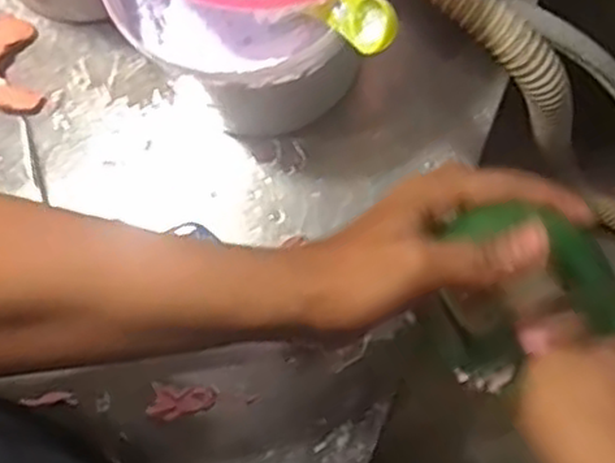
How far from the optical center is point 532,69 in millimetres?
572

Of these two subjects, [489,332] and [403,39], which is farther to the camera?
[403,39]

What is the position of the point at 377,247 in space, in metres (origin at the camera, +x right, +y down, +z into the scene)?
(0.034, 0.008, 0.396)

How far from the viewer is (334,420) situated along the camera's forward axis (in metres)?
0.549

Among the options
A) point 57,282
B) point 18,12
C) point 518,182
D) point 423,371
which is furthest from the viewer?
point 423,371

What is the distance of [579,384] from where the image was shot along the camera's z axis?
14.10 inches

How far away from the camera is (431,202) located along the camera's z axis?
41.9cm

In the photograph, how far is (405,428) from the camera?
829 mm

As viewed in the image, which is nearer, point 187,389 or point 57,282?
point 57,282

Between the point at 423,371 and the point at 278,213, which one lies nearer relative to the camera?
the point at 278,213

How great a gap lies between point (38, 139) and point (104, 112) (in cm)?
5.2

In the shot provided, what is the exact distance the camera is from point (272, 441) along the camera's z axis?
54.8 centimetres

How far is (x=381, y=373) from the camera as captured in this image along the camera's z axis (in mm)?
552

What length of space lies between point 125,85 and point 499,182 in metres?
0.298

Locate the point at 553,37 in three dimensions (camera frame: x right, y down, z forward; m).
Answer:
(0.175, -0.138, 0.580)

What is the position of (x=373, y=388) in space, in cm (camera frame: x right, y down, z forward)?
(4.4, 10.4, 55.1)

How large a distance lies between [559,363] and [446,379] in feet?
1.520

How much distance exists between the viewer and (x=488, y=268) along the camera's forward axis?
0.380 meters

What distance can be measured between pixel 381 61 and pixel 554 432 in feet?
1.060

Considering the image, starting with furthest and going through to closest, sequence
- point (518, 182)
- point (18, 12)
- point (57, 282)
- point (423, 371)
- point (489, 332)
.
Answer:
point (423, 371) > point (18, 12) > point (489, 332) > point (518, 182) > point (57, 282)

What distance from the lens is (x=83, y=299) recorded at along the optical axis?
0.372 meters

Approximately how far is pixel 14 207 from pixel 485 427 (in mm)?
565

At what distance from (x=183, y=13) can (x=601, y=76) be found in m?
0.307
